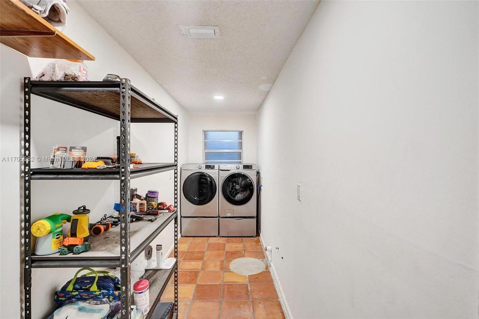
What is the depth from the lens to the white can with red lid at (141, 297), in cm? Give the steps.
Opposite edges: (144, 278), (145, 316)
Physical size across the view ≈ 22.0 cm
Apparent size = √((145 - 144)² + (316 - 278)²) = 38 px
Focal length ≈ 220 px
Depth = focal length × physical size / apparent size = 220 × 22.0 / 38 = 127.4 cm
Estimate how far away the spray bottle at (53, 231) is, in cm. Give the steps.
Opposite edges: (51, 214), (51, 254)
Physical size across the view ≈ 18.0 cm
Apparent size = 254 - 214 = 40 px
Depth = focal length × physical size / apparent size = 220 × 18.0 / 40 = 99.0 cm
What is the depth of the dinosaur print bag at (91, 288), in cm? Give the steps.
Opposite edges: (54, 293), (120, 286)
Physical size across the view ≈ 34.2 cm
Apparent size = √((120 - 54)² + (293 - 286)²) = 66 px
Depth = focal length × physical size / apparent size = 220 × 34.2 / 66 = 114.0 cm
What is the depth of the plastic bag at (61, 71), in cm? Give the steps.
Opposite edges: (34, 78), (88, 78)
Physical size across the view ≈ 24.8 cm
Apparent size = 88 - 34 = 54 px
Depth = focal length × physical size / apparent size = 220 × 24.8 / 54 = 101.0 cm
